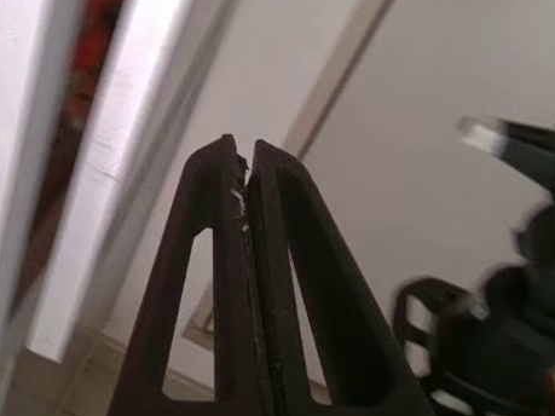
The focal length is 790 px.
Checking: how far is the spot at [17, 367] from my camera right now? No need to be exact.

The camera is 50 centimetres from the spot at [17, 367].

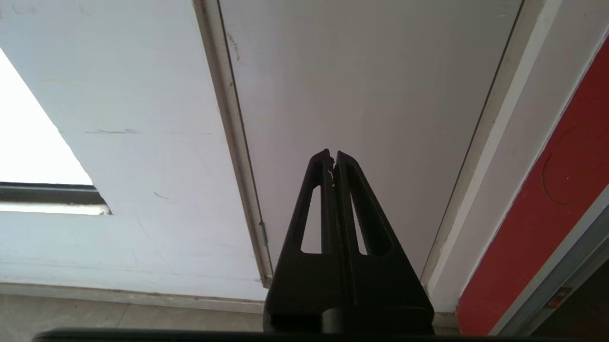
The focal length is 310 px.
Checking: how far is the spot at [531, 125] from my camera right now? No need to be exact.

The camera is 58 centimetres from the spot at [531, 125].

